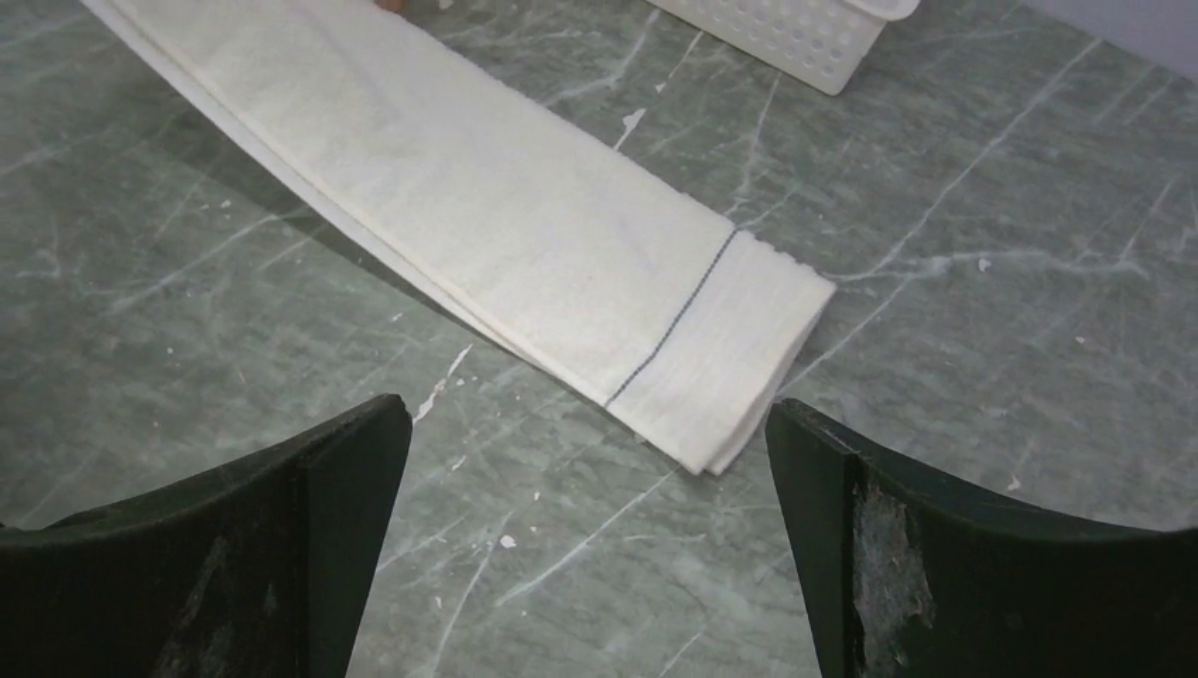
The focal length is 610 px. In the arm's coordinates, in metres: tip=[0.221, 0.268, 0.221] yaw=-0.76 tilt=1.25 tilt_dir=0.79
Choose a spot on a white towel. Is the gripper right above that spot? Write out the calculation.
White towel: at (584, 264)
Going straight down, the gripper lands at: (584, 507)
Error right in the image ≈ -0.003 m
Error up in the image ≈ 0.151 m
Image right, in the arm's axes = (cos(yaw), sin(yaw)) = (cos(-0.76), sin(-0.76)) = (0.725, -0.689)
Image up, in the arm's axes = (-sin(yaw), cos(yaw)) = (0.689, 0.725)
Move = error right * image right + error up * image up = -0.003 * (0.725, -0.689) + 0.151 * (0.689, 0.725) = (0.102, 0.112) m
Goal = tip + move = (0.221, 0.268) + (0.102, 0.112) = (0.323, 0.380) m
Length of the move = sqrt(0.102^2 + 0.112^2) = 0.151 m
Lined up (within 0.02 m)? 0.151 >= 0.02, so no
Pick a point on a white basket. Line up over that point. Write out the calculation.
White basket: at (813, 36)
Going straight down, the gripper lands at: (584, 507)
Error right in the image ≈ 0.152 m
Error up in the image ≈ 0.309 m
Image right, in the arm's axes = (cos(yaw), sin(yaw)) = (cos(-0.76), sin(-0.76)) = (0.725, -0.689)
Image up, in the arm's axes = (-sin(yaw), cos(yaw)) = (0.689, 0.725)
Move = error right * image right + error up * image up = 0.152 * (0.725, -0.689) + 0.309 * (0.689, 0.725) = (0.323, 0.119) m
Goal = tip + move = (0.221, 0.268) + (0.323, 0.119) = (0.544, 0.387) m
Length of the move = sqrt(0.323^2 + 0.119^2) = 0.344 m
Already lined up (within 0.02 m)? 0.344 >= 0.02, so no
